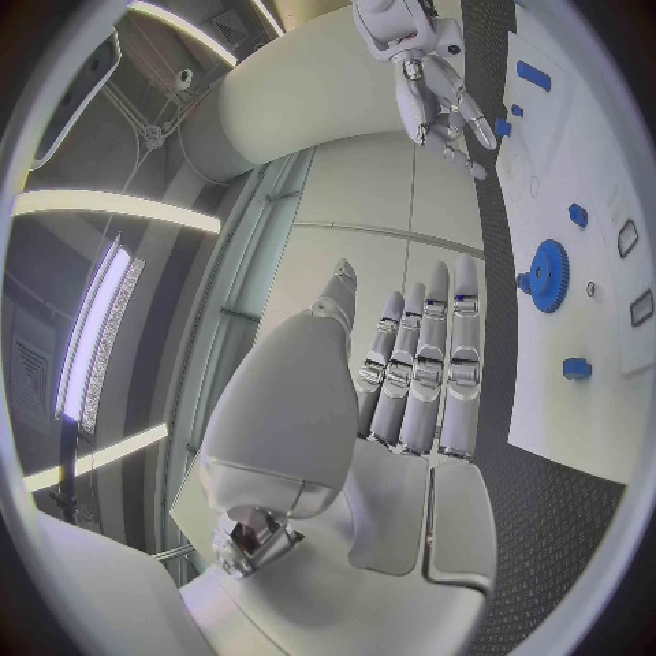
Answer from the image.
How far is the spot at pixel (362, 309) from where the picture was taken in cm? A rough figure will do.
Estimated at 97 cm.
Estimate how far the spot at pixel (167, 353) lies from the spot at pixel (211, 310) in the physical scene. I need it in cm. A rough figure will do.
approx 54 cm
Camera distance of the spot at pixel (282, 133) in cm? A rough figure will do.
Around 113 cm.
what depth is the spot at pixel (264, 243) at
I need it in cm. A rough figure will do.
It's 174 cm away.
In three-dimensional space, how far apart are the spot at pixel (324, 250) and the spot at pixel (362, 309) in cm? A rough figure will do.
They're about 40 cm apart.
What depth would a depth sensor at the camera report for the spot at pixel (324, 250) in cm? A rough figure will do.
110 cm, roughly.
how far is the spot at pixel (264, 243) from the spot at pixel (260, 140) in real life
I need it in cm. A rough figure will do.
Straight line: 81 cm.
